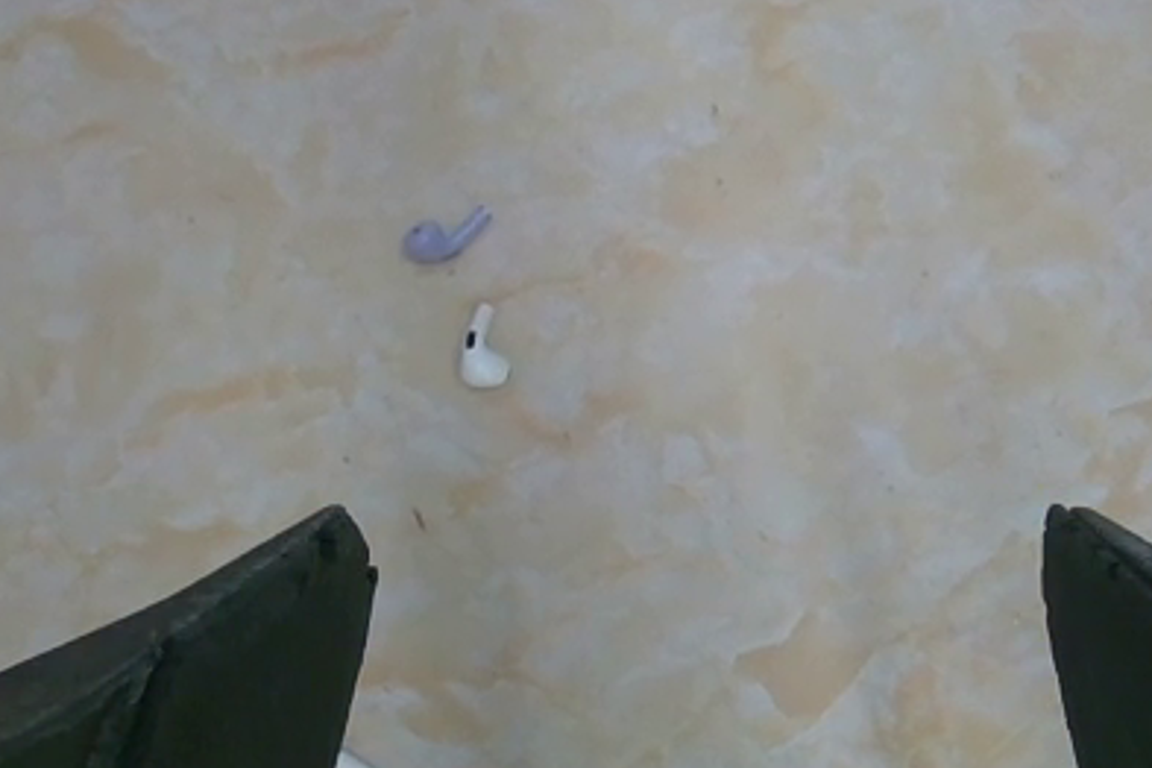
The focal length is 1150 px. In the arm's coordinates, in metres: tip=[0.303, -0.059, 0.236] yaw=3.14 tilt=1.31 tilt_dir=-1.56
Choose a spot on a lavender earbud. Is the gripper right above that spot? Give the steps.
Lavender earbud: at (429, 244)
Going straight down, the gripper lands at: (758, 761)
Error right in the image ≈ -0.115 m
Error up in the image ≈ 0.178 m
Image right, in the arm's axes = (cos(yaw), sin(yaw)) = (cos(3.14), sin(3.14)) = (-1.000, 0.002)
Image up, in the arm's axes = (-sin(yaw), cos(yaw)) = (-0.002, -1.000)
Move = error right * image right + error up * image up = -0.115 * (-1.000, 0.002) + 0.178 * (-0.002, -1.000) = (0.115, -0.178) m
Goal = tip + move = (0.303, -0.059) + (0.115, -0.178) = (0.418, -0.237) m
Distance to move = sqrt(0.115^2 + (-0.178)^2) = 0.212 m
Lined up (within 0.02 m)? 0.212 >= 0.02, so no
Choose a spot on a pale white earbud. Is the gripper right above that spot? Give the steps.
Pale white earbud: at (482, 367)
Going straight down, the gripper lands at: (758, 761)
Error right in the image ≈ -0.091 m
Error up in the image ≈ 0.127 m
Image right, in the arm's axes = (cos(yaw), sin(yaw)) = (cos(3.14), sin(3.14)) = (-1.000, 0.002)
Image up, in the arm's axes = (-sin(yaw), cos(yaw)) = (-0.002, -1.000)
Move = error right * image right + error up * image up = -0.091 * (-1.000, 0.002) + 0.127 * (-0.002, -1.000) = (0.091, -0.127) m
Goal = tip + move = (0.303, -0.059) + (0.091, -0.127) = (0.394, -0.186) m
Distance to move = sqrt(0.091^2 + (-0.127)^2) = 0.156 m
Lined up (within 0.02 m)? 0.156 >= 0.02, so no
